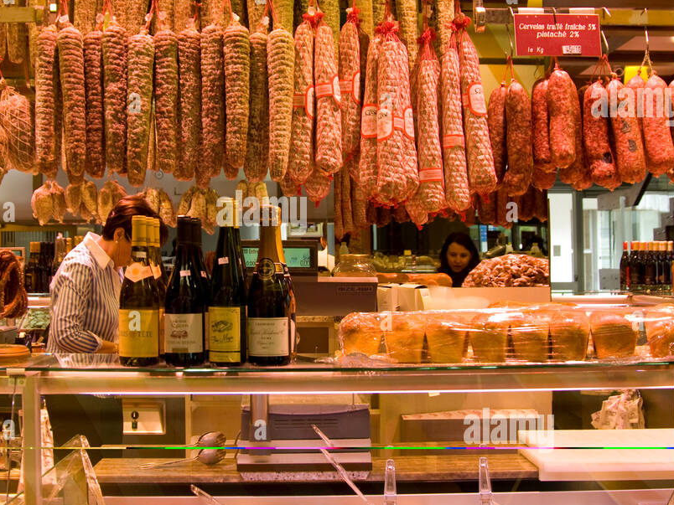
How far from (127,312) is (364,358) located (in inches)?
30.3

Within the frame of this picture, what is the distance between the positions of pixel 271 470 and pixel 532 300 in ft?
6.68

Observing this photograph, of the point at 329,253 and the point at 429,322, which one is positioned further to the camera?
the point at 329,253

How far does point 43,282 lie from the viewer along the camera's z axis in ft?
22.3

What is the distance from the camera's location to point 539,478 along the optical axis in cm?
306

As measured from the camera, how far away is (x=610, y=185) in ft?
12.5

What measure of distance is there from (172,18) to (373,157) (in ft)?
4.11

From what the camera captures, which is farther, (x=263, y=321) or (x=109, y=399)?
(x=109, y=399)

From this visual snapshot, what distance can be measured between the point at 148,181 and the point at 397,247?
3869mm

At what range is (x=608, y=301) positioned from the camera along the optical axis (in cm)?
513

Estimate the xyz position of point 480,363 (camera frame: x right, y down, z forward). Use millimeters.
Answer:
(449, 350, 2351)

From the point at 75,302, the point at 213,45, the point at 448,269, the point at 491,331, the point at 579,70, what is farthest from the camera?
the point at 579,70

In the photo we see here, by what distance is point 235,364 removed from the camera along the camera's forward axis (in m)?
2.17

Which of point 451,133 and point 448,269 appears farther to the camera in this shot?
point 448,269

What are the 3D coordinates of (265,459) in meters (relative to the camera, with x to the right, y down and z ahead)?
(-0.31, 0.89, 3.10)

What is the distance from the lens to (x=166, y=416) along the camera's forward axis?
3624mm

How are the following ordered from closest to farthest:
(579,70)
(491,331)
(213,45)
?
1. (491,331)
2. (213,45)
3. (579,70)

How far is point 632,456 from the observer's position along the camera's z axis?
291 centimetres

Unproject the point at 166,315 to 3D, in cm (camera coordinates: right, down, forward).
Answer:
(-52, 19, 216)

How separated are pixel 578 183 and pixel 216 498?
2.40 meters

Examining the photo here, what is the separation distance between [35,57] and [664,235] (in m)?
9.40

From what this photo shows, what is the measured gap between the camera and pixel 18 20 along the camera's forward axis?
3.19 meters

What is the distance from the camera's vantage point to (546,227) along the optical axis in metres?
8.46
